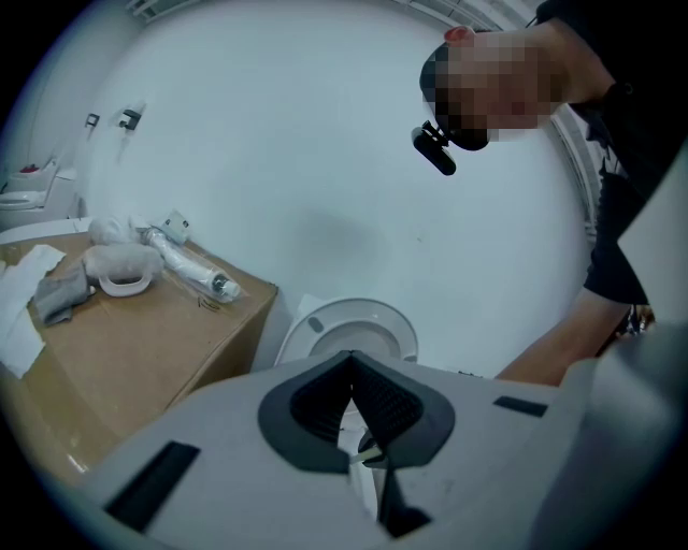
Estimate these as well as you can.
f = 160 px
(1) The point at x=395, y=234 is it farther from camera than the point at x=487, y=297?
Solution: No.
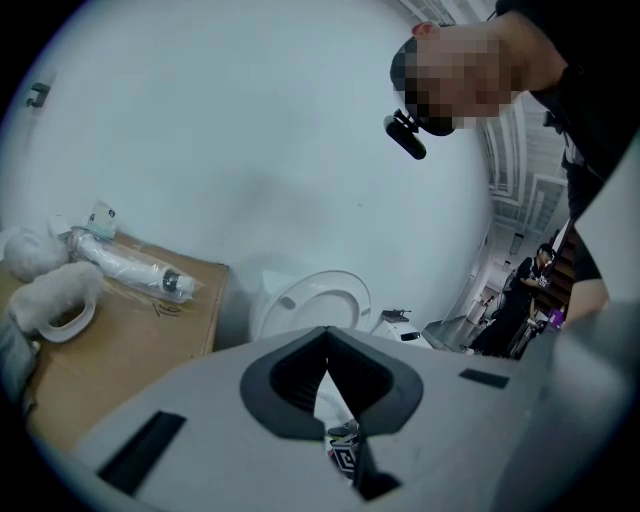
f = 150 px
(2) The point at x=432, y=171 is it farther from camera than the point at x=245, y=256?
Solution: Yes.
